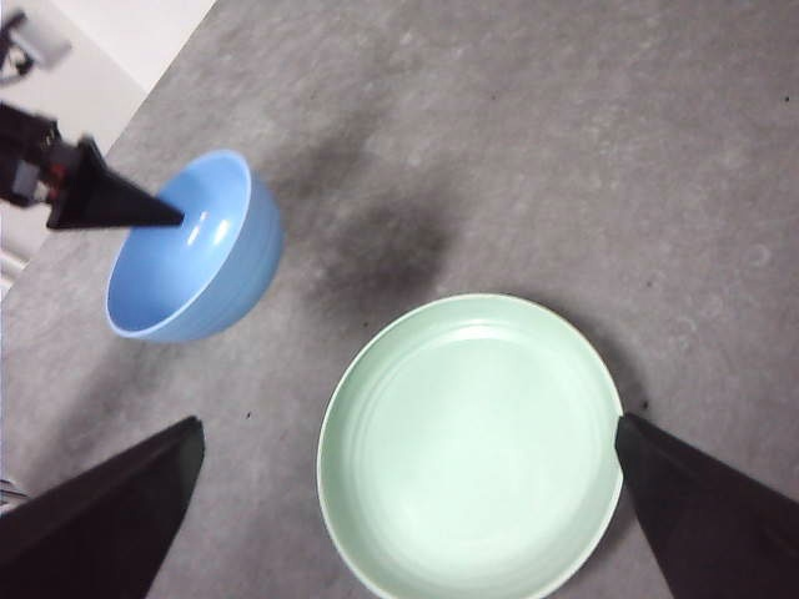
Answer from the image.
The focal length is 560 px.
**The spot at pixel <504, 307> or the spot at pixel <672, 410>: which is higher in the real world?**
It's the spot at pixel <504, 307>.

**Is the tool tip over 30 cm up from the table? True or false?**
False.

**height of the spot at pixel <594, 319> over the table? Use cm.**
Its height is 0.0 cm.

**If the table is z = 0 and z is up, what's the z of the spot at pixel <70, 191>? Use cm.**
Its height is 19.4 cm.

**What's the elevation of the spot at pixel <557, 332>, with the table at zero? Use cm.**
It's 2.4 cm up.

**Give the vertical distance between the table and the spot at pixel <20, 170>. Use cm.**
It's 22.2 cm up.

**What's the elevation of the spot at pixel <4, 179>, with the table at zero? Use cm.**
It's 22.5 cm up.

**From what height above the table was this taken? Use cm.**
The camera is at 34.8 cm.

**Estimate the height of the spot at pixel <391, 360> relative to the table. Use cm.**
Its height is 1.8 cm.

